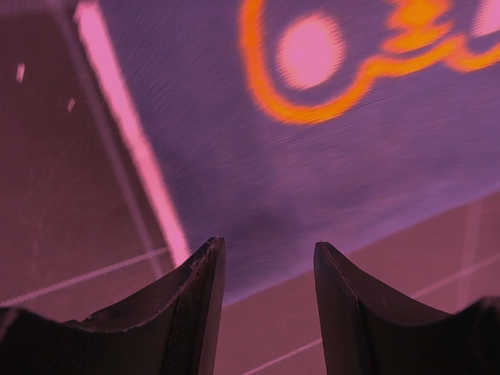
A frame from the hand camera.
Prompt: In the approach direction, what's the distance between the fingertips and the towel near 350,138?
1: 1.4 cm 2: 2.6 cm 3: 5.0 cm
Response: 3

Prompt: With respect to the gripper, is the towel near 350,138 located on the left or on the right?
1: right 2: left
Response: 1

